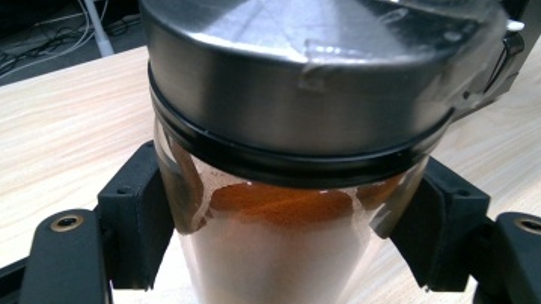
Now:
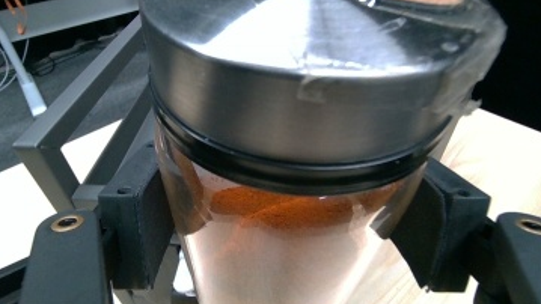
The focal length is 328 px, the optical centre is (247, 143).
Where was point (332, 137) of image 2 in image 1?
moved
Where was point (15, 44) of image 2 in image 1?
[96, 3]
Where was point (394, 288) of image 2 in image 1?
hidden
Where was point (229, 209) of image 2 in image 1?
on the gripper
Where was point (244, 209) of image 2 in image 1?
on the gripper
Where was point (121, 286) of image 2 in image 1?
on the gripper
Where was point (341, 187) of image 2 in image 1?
on the gripper
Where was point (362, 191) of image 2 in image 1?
on the gripper
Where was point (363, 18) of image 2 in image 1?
moved
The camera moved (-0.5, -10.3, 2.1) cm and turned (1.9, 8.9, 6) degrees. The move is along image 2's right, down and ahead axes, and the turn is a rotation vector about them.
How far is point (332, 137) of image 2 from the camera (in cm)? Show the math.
Match in image 1: it moved, so can't triangulate
Depth ≈ 4.7 cm
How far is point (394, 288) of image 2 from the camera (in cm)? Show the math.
Match in image 1: hidden, so can't triangulate
Depth ≈ 26.3 cm
